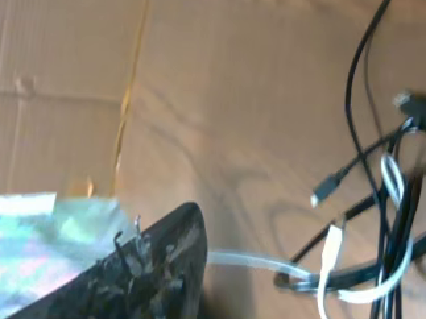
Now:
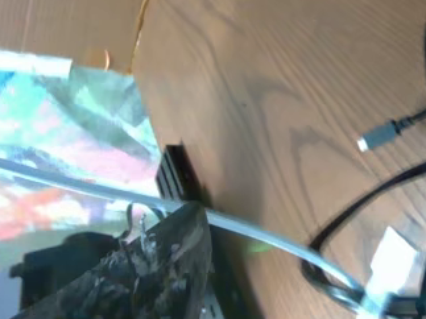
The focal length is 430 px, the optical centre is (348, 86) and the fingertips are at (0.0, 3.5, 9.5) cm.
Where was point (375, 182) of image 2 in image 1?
[328, 222]
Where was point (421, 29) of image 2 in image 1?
[345, 101]
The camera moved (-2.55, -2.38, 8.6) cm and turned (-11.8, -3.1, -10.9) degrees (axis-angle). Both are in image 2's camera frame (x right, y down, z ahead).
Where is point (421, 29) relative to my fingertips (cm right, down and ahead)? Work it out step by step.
In image 1: (345, 101)
Lens distortion: small
Corrected for the turn = (345, 101) rotated by (11.8, 3.1, 10.9) degrees = (374, 14)
Disparity in x = 374 − 421 = -47 px
Pixels from centre = 374 − 348 = 26 px
Depth = (focal length × move right − pixels from centre × move ahead) / disparity = (430 × (-2.55) − 26 × 8.6) / (-47) = (-1096.5 − 223.6) / (-47) = -1320.1 / (-47) = 28.1 cm
Right of the camera = (x − centre x) × depth / focal length = (421 − 348) × 28.1 / 430 = 4.8 cm
Down from the camera = (y − centre y) × depth / focal length = (29 − 86) × 28.1 / 430 = -3.7 cm
From the fingertips = (right, down, depth) − fingertips = (4.8, -3.7, 28.1) − (0.0, 3.5, 9.5) = (4.8, -7.2, 18.6) cm
Would closing now pinch that exact spot? no
